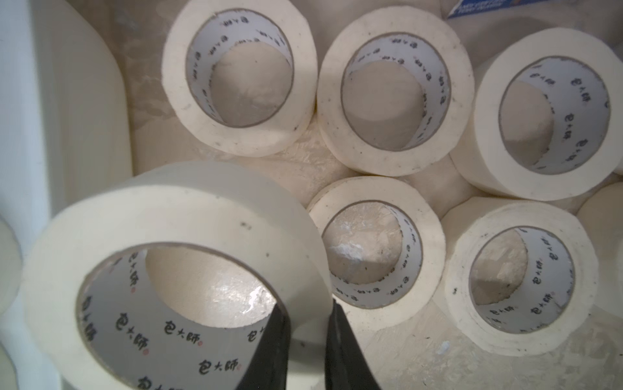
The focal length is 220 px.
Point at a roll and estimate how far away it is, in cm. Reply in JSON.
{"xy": [403, 35], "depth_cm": 16.1}
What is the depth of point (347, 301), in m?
0.174
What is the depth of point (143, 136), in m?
0.204
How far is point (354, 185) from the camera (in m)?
0.168
